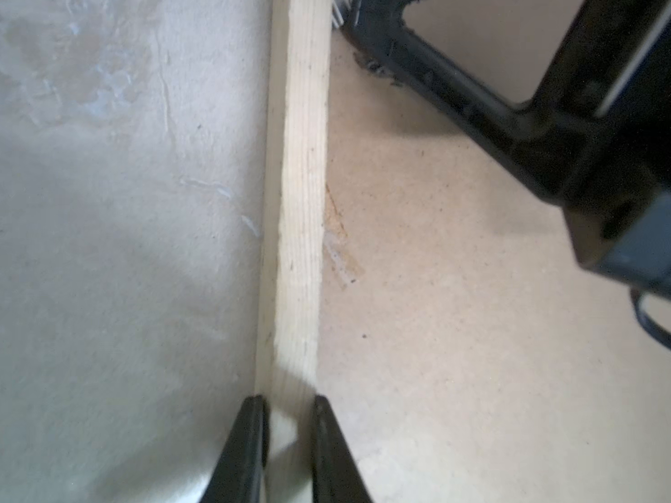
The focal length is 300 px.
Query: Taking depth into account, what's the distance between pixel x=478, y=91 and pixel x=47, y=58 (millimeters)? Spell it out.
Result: one hundred thirty millimetres
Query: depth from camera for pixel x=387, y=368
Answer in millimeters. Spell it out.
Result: one hundred twenty-six millimetres
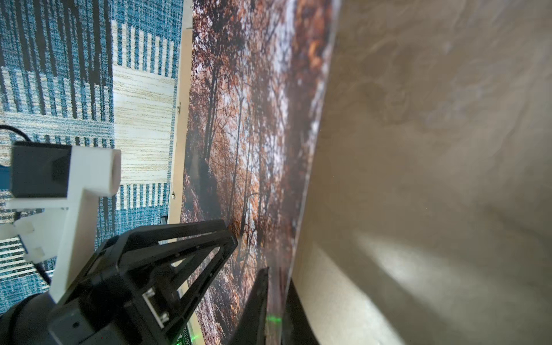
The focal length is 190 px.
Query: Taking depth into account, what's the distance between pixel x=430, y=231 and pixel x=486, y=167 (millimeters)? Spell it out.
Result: twenty-six millimetres
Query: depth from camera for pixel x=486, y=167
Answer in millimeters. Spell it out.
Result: sixty millimetres
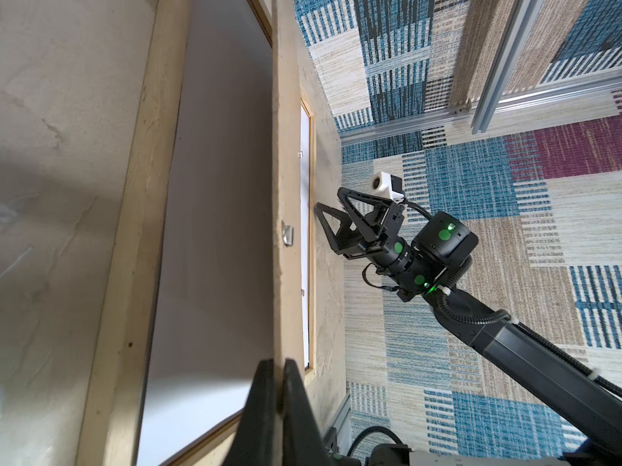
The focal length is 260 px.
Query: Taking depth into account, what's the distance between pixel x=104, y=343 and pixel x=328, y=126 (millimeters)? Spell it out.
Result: six hundred seventy-seven millimetres
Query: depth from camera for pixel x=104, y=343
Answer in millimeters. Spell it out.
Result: one hundred twenty-seven millimetres
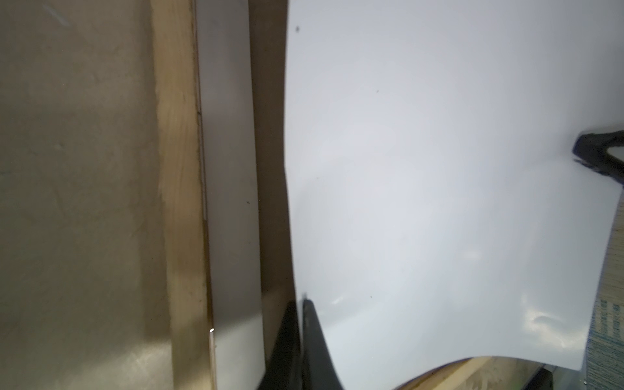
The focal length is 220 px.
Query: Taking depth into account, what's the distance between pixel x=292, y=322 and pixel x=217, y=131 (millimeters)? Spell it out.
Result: ninety millimetres
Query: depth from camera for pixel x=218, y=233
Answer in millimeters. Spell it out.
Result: one hundred fifteen millimetres
